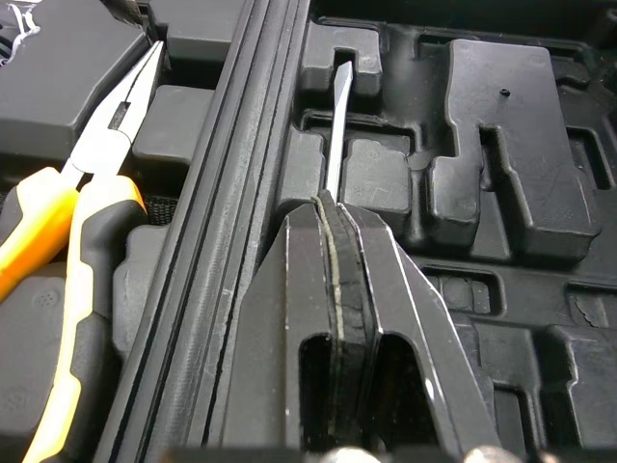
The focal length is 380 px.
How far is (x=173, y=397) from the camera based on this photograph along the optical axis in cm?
8.2

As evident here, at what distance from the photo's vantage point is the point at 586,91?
154 millimetres

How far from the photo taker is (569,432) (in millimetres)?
87

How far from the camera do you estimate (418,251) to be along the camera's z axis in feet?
0.382

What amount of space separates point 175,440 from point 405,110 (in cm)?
13.1

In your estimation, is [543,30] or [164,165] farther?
[543,30]

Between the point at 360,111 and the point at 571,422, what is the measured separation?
116 mm

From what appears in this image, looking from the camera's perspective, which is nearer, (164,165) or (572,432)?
(572,432)

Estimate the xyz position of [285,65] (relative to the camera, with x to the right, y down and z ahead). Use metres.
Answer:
(-0.009, -0.062, 0.142)

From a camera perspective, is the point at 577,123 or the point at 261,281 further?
the point at 577,123

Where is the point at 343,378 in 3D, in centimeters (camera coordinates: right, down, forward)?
(0.5, 2.3, 5.9)

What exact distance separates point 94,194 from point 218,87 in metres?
0.056

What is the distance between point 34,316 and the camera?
0.316ft

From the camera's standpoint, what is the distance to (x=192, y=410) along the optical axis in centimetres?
7.9

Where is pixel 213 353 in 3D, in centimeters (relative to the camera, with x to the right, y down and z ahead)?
(-2.2, 2.8, 8.6)

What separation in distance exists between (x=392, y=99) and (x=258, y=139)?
0.059 metres

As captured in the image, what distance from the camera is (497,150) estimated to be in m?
0.129

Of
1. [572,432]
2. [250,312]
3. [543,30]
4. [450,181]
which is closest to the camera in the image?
[250,312]

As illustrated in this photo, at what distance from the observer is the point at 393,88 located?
15.2 cm

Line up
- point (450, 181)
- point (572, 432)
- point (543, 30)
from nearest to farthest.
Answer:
point (572, 432) → point (450, 181) → point (543, 30)

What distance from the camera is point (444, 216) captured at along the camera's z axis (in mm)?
113

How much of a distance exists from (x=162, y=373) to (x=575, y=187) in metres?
0.131

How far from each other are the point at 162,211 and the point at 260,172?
0.120 ft
